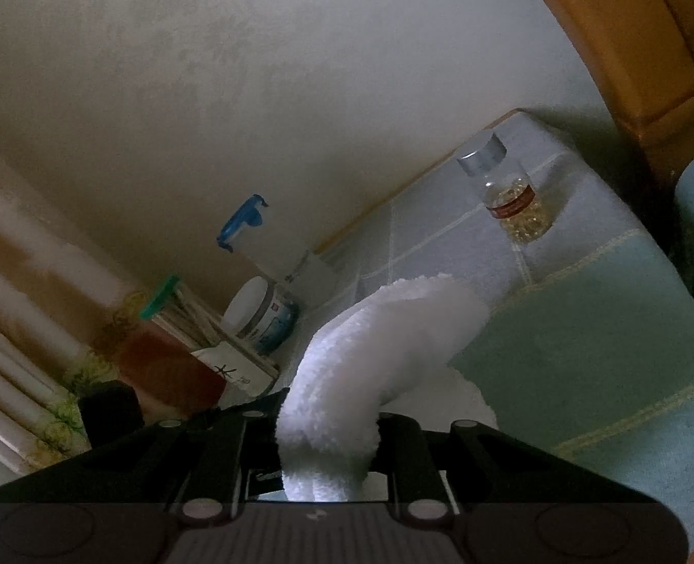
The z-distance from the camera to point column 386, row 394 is 9.9 cm.
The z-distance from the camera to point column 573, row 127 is 47.1 cm.
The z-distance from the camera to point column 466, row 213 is 39.2 cm.
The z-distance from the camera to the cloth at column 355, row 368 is 9.7 cm.
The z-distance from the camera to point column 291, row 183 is 61.1 cm.
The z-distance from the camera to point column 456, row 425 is 8.8 cm.
